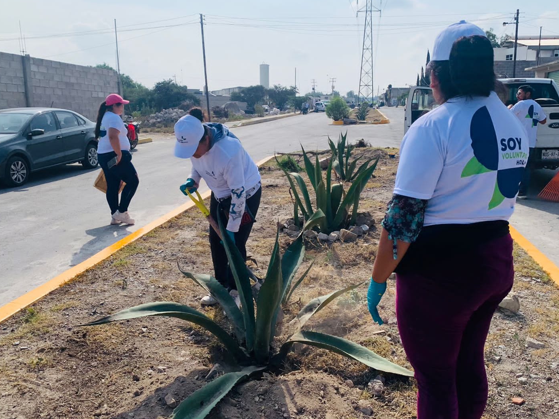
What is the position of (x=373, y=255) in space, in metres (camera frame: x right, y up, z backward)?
(0.93, -0.46, -4.92)

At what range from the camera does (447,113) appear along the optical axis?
65.9 inches

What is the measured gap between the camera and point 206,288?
3368mm

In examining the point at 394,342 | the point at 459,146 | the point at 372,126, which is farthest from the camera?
the point at 372,126

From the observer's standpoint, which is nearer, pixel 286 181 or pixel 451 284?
pixel 451 284

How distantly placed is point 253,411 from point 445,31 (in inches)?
76.5

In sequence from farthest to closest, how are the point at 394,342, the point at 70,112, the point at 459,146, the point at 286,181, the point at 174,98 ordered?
the point at 174,98, the point at 70,112, the point at 286,181, the point at 394,342, the point at 459,146

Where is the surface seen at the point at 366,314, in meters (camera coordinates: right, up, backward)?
(0.65, -0.78, -3.67)

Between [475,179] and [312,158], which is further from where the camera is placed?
[312,158]

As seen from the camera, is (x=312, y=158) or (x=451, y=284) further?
(x=312, y=158)

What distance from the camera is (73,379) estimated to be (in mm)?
2873

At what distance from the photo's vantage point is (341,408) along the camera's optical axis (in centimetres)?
254

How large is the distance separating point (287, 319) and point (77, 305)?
166 centimetres

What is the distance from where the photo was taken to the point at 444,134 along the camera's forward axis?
5.35 ft

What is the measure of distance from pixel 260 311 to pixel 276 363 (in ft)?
1.36

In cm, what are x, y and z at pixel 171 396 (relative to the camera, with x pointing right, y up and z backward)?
(-56, -97, -258)

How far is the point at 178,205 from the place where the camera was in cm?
787

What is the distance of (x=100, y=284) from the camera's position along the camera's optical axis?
435 cm

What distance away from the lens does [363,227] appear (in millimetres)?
5706

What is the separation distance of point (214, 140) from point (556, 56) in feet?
204

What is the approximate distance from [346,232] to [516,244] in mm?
1882

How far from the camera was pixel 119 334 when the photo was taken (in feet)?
11.1

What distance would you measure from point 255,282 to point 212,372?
103 centimetres
